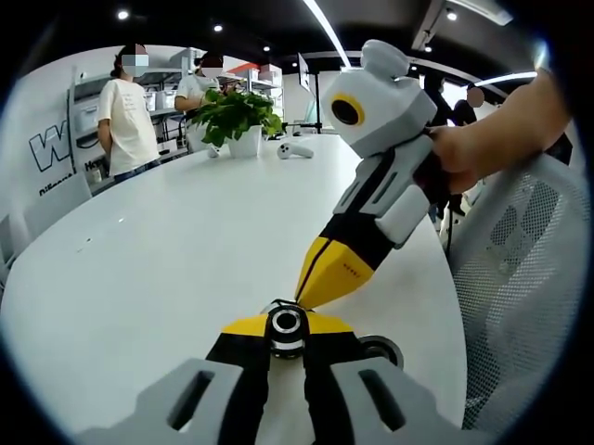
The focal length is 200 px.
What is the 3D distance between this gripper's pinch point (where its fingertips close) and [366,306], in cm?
6.8

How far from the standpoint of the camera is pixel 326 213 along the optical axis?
29.7 centimetres

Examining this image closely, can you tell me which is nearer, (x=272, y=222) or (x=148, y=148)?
(x=272, y=222)

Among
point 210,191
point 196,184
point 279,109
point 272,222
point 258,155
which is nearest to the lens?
point 272,222

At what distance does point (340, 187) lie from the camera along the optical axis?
0.40 meters

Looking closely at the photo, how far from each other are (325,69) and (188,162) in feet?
18.65

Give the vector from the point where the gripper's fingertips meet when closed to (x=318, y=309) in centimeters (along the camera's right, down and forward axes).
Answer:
(1.7, 1.0, 3.5)

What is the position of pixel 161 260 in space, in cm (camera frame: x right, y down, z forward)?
(-16.6, 4.4, 20.1)

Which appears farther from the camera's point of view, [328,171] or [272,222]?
[328,171]

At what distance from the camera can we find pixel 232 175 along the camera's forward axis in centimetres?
51.2

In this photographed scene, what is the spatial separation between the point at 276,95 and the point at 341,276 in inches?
198.36

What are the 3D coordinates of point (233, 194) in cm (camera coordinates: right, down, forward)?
(-12.2, -6.5, 38.1)

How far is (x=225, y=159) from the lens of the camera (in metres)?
0.73

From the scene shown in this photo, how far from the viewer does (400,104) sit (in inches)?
3.53

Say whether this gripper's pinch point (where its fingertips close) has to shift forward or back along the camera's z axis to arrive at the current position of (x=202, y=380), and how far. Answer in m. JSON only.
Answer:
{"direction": "back", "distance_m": 0.069}

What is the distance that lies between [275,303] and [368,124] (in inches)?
5.68

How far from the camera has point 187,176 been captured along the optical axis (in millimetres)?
558

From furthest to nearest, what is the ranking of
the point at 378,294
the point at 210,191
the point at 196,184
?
the point at 196,184 → the point at 210,191 → the point at 378,294

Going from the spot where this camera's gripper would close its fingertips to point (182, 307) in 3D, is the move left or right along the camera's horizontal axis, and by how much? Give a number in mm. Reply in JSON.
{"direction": "left", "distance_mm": 105}

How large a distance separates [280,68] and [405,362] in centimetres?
632.5

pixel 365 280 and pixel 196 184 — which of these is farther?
pixel 196 184

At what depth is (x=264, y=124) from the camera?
69.3 cm

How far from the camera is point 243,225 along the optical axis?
0.27 m

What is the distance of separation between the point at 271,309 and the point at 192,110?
161.8 centimetres

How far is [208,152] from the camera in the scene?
830mm

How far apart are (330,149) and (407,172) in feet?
2.75

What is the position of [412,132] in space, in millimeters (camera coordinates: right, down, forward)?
(76, -60, 97)
